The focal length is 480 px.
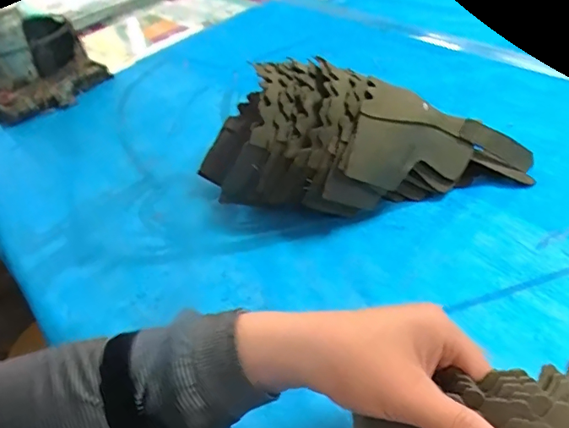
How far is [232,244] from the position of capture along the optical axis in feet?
1.828

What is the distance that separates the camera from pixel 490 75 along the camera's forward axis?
80.0 cm

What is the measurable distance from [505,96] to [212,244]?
50.8 cm

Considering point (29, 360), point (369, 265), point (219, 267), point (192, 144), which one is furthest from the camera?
point (192, 144)

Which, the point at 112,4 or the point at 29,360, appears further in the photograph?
the point at 112,4

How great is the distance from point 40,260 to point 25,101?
566 mm

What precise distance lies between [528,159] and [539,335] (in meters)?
0.251

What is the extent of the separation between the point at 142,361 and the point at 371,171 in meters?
0.315

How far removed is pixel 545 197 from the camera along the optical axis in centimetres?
53.1

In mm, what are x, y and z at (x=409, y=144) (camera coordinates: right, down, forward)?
(137, -76, 520)

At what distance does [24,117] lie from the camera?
0.949m

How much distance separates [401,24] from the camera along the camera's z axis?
3.386 feet

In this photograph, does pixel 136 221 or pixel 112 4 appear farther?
pixel 112 4

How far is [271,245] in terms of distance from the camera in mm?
537

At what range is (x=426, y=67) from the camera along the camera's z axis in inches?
33.97

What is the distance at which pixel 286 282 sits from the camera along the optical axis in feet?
1.572

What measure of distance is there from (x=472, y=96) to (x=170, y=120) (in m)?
0.491

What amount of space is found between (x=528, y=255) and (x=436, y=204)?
113 millimetres

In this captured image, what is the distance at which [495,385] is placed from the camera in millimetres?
265

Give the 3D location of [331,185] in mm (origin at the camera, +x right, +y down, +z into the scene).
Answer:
(50, -30, 505)

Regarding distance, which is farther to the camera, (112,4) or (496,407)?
(112,4)

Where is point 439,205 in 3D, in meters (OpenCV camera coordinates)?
(0.178, -0.010, 0.546)

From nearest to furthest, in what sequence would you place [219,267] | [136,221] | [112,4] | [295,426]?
[295,426] < [219,267] < [136,221] < [112,4]
